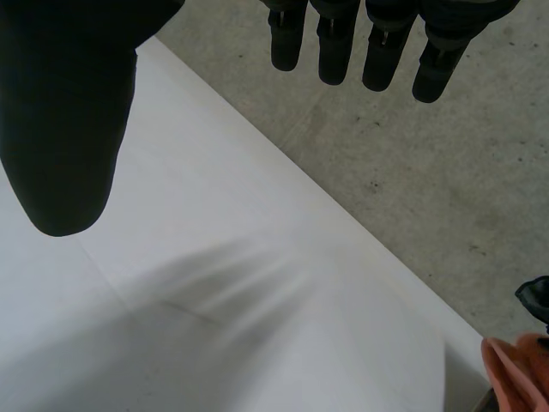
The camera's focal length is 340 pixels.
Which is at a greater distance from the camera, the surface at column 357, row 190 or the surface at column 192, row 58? My answer is the surface at column 192, row 58.
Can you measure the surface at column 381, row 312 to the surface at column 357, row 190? That's roughly 31.8 cm.
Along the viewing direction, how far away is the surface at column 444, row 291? Close to 61.9 cm.
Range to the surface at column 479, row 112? 57.0 cm from the camera.
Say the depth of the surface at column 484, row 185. That's 57.7 cm.
